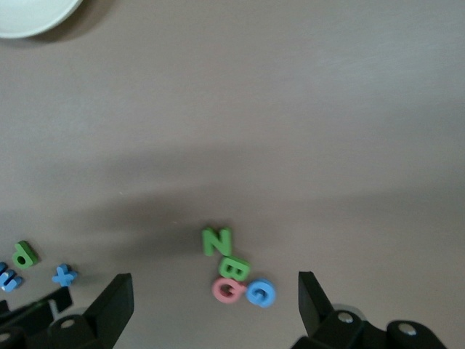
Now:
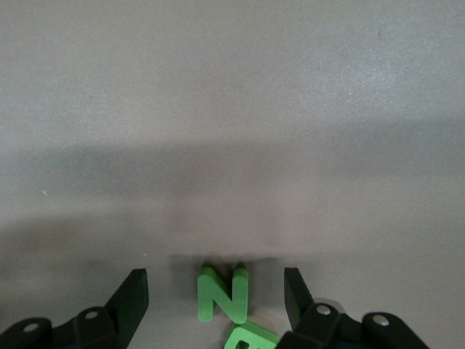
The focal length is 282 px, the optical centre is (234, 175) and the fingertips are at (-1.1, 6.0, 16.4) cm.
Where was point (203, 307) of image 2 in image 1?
[207, 248]
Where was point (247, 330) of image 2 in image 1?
[231, 259]
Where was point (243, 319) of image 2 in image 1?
[229, 253]
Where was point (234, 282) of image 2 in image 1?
[222, 233]
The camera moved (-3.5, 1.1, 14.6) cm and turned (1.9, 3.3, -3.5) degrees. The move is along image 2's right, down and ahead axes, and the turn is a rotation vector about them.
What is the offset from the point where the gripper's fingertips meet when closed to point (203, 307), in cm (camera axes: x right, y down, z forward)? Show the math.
Match in image 1: (207, 248)
Lens distortion: small
Without the rotation = (207, 248) rotated by (-1.9, -3.3, 3.5) degrees = (185, 256)
Disparity in y = 256 - 307 = -51 px
Pixels from centre = 256 - 175 = 81 px
Depth = (focal length · move down - pixels from centre · move ahead) / disparity = (282 · 1.1 - 81 · 14.6) / (-51) = (310.2 - 1182.6) / (-51) = -872.4 / (-51) = 17.1 cm
Right of the camera = (x - centre x) · depth / focal length = (203 - 234) · 17.1 / 282 = -1.9 cm
Down from the camera = (y - centre y) · depth / focal length = (307 - 175) · 17.1 / 282 = 8.0 cm
Offset = (right, down, depth) - fingertips = (-1.9, 8.0, 17.1) - (-1.1, 6.0, 16.4) = (-0.8, 2.0, 0.7) cm
If I closed now, would that point be between the fingertips? no
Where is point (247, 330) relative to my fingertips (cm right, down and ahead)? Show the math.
Match in image 1: (231, 259)
Lens distortion: small
Without the rotation = (231, 259) rotated by (-1.9, -3.3, 3.5) degrees = (209, 269)
Disparity in y = 269 - 330 = -61 px
Pixels from centre = 269 - 175 = 94 px
Depth = (focal length · move down - pixels from centre · move ahead) / disparity = (282 · 1.1 - 94 · 14.6) / (-61) = (310.2 - 1372.4) / (-61) = -1062.2 / (-61) = 17.4 cm
Right of the camera = (x - centre x) · depth / focal length = (247 - 234) · 17.4 / 282 = 0.8 cm
Down from the camera = (y - centre y) · depth / focal length = (330 - 175) · 17.4 / 282 = 9.6 cm
Offset = (right, down, depth) - fingertips = (0.8, 9.6, 17.4) - (-1.1, 6.0, 16.4) = (1.9, 3.6, 1.0) cm
If I closed now, would that point be between the fingertips? no
